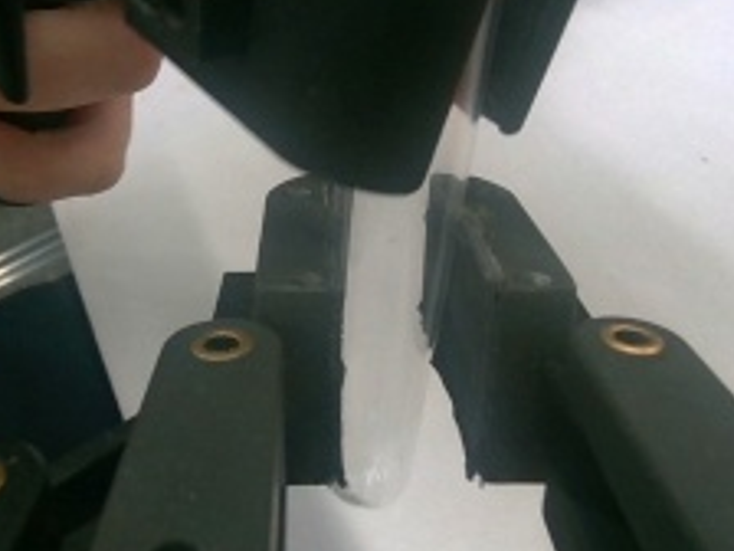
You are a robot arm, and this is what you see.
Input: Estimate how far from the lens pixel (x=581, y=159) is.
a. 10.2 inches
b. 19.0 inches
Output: a.
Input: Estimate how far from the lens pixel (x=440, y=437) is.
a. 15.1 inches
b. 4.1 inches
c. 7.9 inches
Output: c.
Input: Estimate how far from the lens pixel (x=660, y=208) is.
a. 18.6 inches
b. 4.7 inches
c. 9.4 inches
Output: c.
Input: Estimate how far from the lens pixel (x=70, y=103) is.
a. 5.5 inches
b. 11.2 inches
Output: a.
